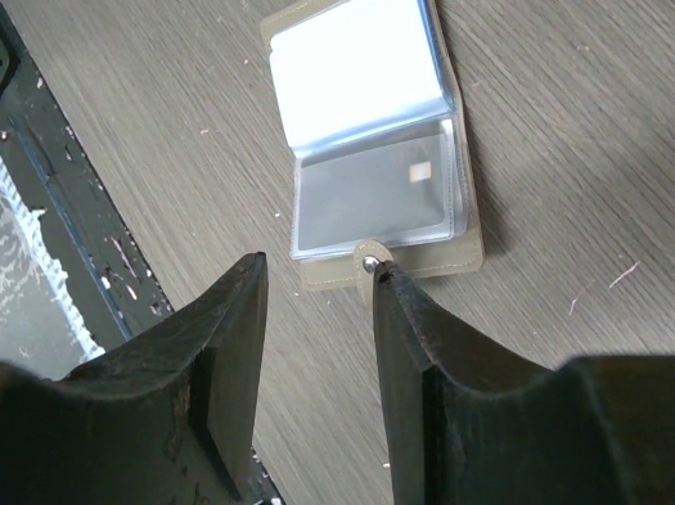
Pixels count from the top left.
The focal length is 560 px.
Operator: How far ahead along the tool axis is the card holder at 374,118 from the TCP?
Robot: about 12.9 cm
Operator: left or right of the gripper, the card holder at 374,118?
Robot: right
